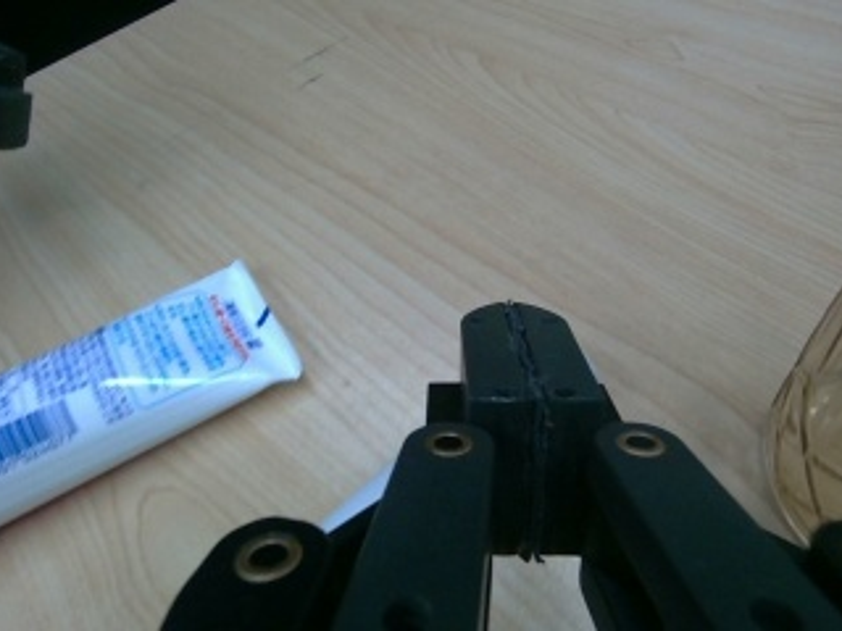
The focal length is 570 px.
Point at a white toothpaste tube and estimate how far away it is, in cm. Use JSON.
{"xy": [43, 427], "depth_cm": 16.1}
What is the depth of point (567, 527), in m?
0.079
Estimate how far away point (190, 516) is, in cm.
16.8
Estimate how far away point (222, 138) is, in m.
0.282
